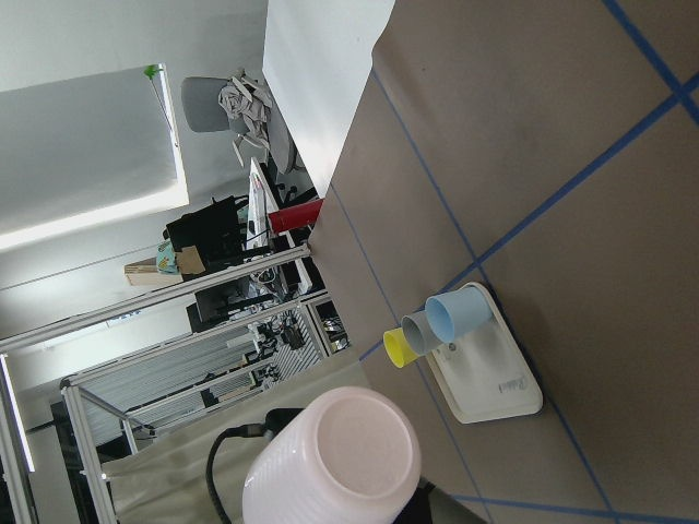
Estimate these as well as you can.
Query: Estimate, in the real 3D scene, the distance from point (497, 374) to point (314, 112). Tell me briefly.
Result: About 98.4 cm, straight-line.
Query: Any idea how far point (478, 369) is from point (472, 326)? Tell me briefly.
Result: About 14.9 cm.
Query: whats closer to the camera point (572, 298) or point (513, 297)
Tell me briefly.
Result: Point (572, 298) is nearer.
Query: By what amount is point (344, 225) deeper than point (472, 326)? Tell me briefly.
Result: by 49.5 cm
Query: Find the depth of point (314, 112). Tell me briefly.
Result: I'd say 151.0 cm.
Query: What is the Euclidean distance between point (344, 225) and point (513, 297)? Tell me briefly.
Result: Roughly 60.7 cm.
Query: Estimate depth: point (478, 369). Tell me briefly.
Result: It's 89.1 cm away.
Query: i need the depth for point (497, 374)
Tell me briefly.
Result: I'd estimate 84.5 cm.
